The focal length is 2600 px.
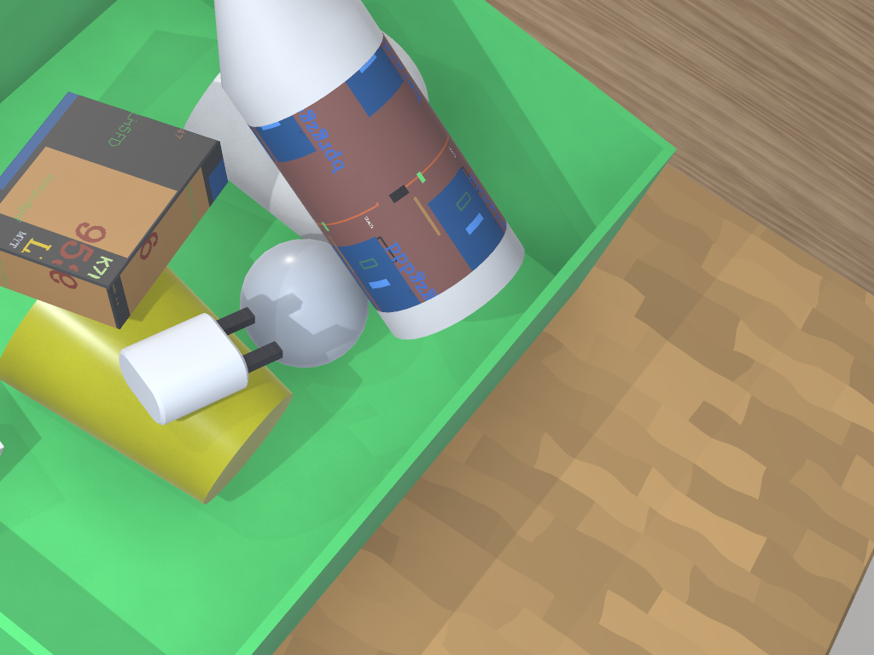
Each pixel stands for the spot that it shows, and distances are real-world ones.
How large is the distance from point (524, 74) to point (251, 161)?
12.8 centimetres

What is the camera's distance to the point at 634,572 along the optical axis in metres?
1.168

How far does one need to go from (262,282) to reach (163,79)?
14.5 cm

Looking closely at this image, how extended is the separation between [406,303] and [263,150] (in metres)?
0.112

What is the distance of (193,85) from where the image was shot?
1222 mm

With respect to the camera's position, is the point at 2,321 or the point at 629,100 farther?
the point at 629,100

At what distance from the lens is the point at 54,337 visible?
105.0 centimetres

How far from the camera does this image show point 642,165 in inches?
45.44

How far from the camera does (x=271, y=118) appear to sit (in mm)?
1062

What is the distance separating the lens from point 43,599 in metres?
1.064

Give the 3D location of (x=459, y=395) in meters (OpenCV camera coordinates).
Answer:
(0.009, 0.027, 1.039)

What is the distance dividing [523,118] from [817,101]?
1486 millimetres

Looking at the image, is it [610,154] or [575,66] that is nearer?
[610,154]

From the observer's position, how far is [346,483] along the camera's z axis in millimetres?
1139

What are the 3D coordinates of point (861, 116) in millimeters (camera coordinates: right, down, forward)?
(429, -213, 2627)

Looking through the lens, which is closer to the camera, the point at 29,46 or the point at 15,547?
the point at 15,547

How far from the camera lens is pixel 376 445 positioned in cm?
115.4
